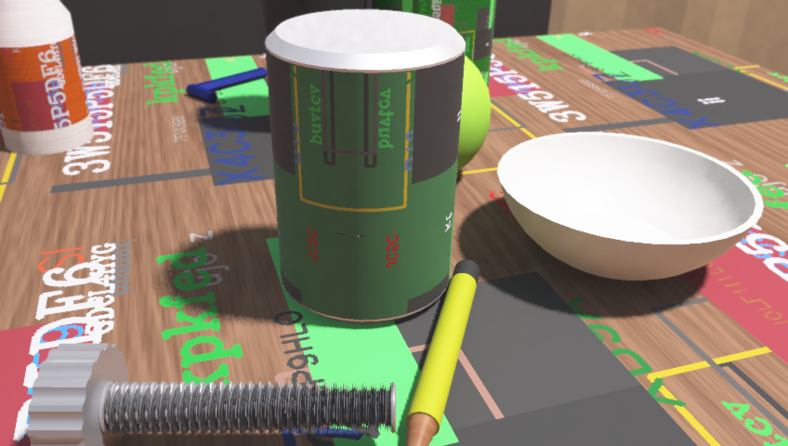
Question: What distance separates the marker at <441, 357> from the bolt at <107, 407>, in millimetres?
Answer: 110 millimetres.

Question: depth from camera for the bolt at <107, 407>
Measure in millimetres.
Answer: 208 millimetres.

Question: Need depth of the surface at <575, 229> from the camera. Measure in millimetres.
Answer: 281 millimetres.

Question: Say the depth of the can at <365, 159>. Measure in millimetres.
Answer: 246 millimetres.

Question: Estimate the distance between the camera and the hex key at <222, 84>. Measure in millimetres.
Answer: 532 millimetres.

